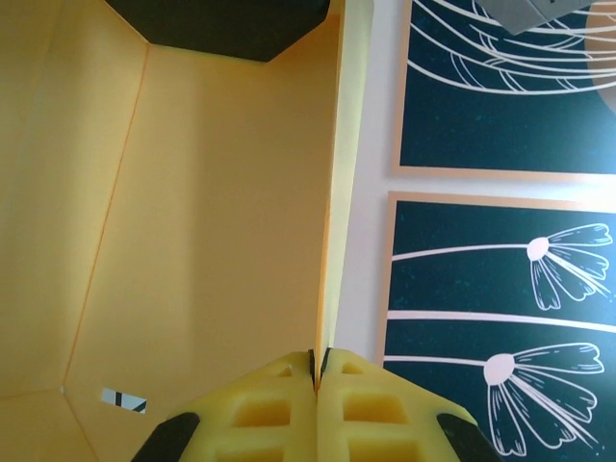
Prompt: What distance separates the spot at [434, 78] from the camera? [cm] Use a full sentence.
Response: The depth of the spot at [434, 78] is 46.5 cm.

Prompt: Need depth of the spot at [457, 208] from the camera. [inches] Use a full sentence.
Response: The camera is separated from the spot at [457, 208] by 18.1 in.

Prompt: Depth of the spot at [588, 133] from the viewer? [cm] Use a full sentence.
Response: From where the picture was taken, the spot at [588, 133] is about 42.8 cm away.

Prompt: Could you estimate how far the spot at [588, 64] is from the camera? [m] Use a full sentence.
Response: From where the picture was taken, the spot at [588, 64] is about 0.428 m away.

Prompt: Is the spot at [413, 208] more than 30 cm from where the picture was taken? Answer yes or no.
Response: yes

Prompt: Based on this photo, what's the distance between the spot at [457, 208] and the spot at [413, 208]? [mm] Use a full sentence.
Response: The distance from the spot at [457, 208] to the spot at [413, 208] is 52 mm.

